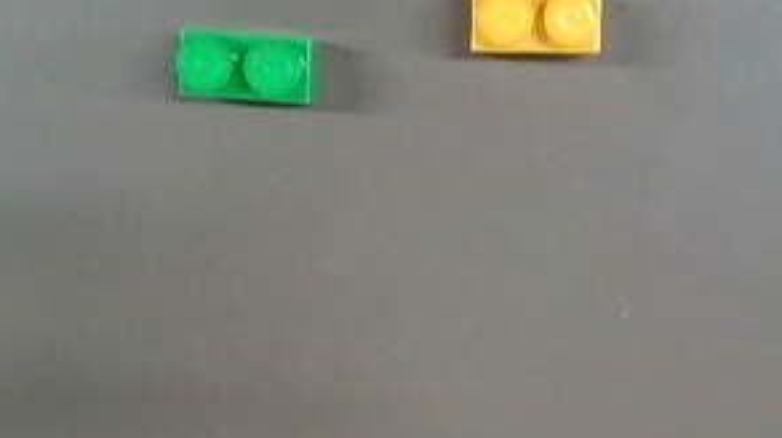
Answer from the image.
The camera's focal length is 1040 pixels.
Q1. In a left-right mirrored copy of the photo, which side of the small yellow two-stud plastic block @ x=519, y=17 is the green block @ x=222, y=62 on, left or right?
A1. Right

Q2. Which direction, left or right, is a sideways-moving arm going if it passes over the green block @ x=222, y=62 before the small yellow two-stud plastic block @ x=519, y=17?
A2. Right

